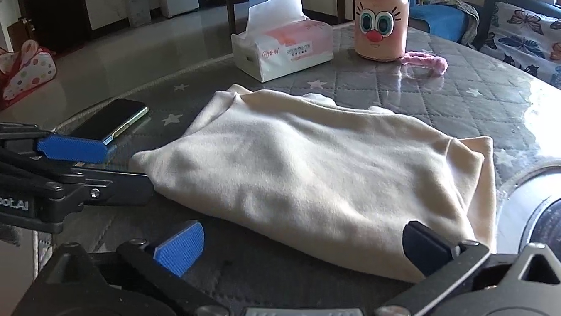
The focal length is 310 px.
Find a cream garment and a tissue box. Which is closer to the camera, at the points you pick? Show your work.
Cream garment: at (331, 180), depth ≈ 21.3 cm
Tissue box: at (294, 43), depth ≈ 38.7 cm
Compare the depths: 21.3 < 38.7
Closer: cream garment
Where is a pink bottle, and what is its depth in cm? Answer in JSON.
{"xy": [382, 4], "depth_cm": 38.6}
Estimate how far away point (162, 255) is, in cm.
9.1
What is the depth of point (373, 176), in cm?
21.6
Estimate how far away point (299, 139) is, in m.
0.254
